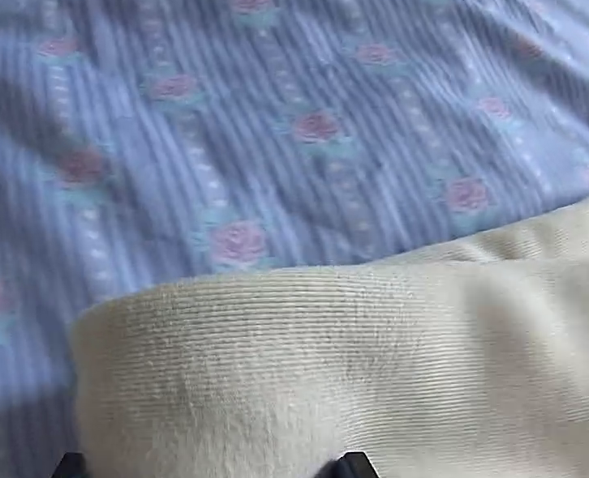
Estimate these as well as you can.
Query: What's the z-distance of the point at (174, 376) from the camera? (in centimeters)
Result: 10.2 cm
Query: Checking: how far is the point at (459, 406) from my camera right now? (in centimeters)
Result: 12.6 cm
Query: Tell me how far into the scene the point at (270, 156) sits, measured from the camera. (in centimeters)
Result: 20.8 cm
